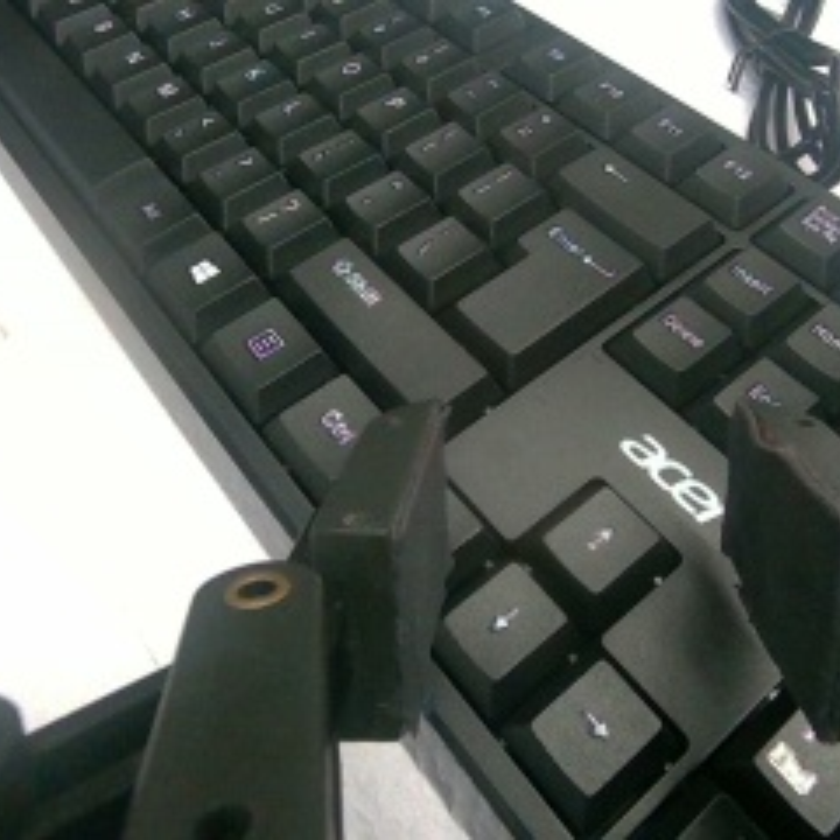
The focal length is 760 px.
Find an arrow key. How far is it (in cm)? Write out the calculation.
Location: (551, 638)
Edge pixels: (456, 681), (552, 599)
Size in pixels = sqrt((552 - 456)^2 + (681 - 599)^2) = 126 px
Real size ≈ 1.8 cm
Distance from the camera = focal length * real size / size in pixels = 760 * 1.8 / 126 = 10.9 cm
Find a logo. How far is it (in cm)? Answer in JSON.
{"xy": [673, 477], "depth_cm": 12.5}
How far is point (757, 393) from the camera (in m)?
0.128
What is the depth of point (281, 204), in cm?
15.7
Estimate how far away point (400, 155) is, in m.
0.165
